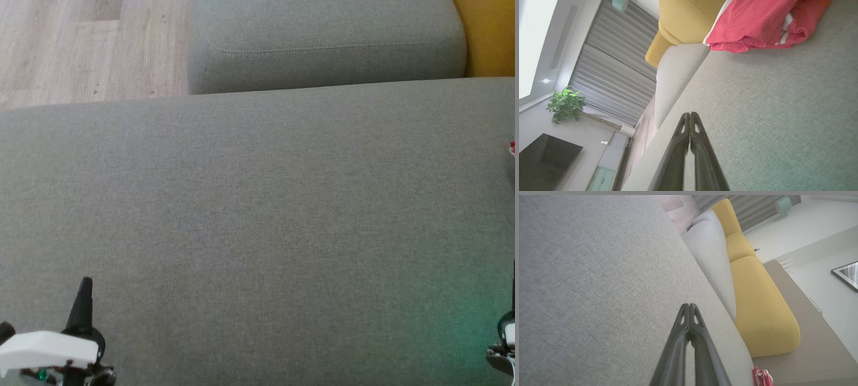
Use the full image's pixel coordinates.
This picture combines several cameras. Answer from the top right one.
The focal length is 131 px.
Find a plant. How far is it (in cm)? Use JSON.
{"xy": [567, 106], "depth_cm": 299.3}
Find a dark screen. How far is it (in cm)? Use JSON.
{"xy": [543, 159], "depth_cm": 205.4}
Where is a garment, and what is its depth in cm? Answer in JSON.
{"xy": [757, 24], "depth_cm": 15.4}
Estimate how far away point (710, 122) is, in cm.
23.4
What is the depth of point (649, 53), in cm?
278.9
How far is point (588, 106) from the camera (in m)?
3.782
